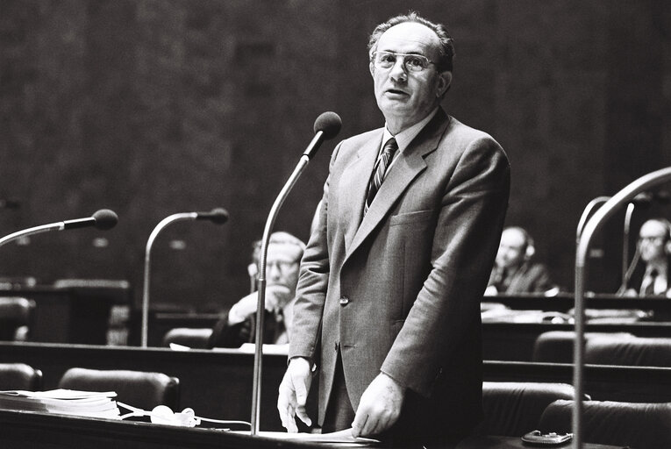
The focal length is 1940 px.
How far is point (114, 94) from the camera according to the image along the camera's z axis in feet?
66.8

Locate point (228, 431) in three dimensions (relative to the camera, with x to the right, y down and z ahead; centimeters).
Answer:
(-22, 42, 397)

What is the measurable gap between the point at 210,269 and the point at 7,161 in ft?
8.33

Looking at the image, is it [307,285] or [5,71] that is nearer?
[307,285]

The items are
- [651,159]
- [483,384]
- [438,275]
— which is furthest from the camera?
[651,159]

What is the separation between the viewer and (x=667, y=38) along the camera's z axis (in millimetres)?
19047

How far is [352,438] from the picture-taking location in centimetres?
418

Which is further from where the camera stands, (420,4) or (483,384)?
(420,4)

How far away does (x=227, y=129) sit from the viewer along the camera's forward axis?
20.2 meters

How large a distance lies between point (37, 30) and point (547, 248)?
5956mm

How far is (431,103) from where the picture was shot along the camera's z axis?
468 cm

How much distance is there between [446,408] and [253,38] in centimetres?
1594

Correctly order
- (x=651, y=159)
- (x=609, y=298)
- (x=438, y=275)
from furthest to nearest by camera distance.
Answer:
(x=651, y=159) > (x=609, y=298) > (x=438, y=275)

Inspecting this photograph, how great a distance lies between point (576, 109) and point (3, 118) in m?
6.10

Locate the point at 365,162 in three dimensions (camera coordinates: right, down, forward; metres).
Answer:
(0.07, -0.15, 4.83)

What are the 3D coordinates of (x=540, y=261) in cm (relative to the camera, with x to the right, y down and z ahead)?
(199, 36, 1886)

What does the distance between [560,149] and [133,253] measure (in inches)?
179

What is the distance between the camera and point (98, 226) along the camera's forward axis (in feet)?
22.0

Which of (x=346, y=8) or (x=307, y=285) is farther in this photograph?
(x=346, y=8)

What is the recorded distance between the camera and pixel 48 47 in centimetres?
2056

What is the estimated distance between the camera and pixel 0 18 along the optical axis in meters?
20.7

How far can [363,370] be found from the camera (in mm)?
4473

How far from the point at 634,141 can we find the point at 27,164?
637cm
